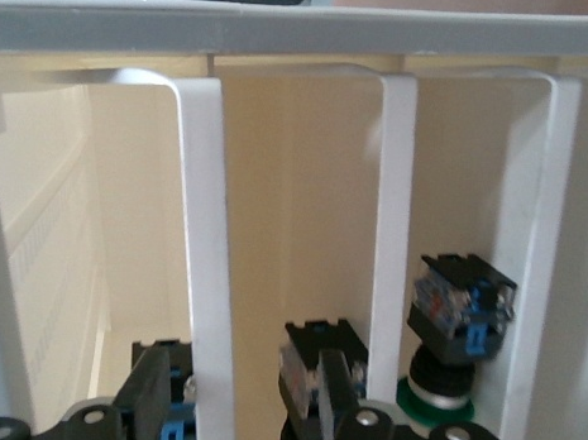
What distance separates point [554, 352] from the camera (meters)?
0.272 meters

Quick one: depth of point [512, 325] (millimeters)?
211 millimeters

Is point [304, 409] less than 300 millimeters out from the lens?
Yes

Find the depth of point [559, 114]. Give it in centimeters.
17.9 centimeters

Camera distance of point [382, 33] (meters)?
0.141 meters

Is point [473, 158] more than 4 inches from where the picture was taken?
Yes

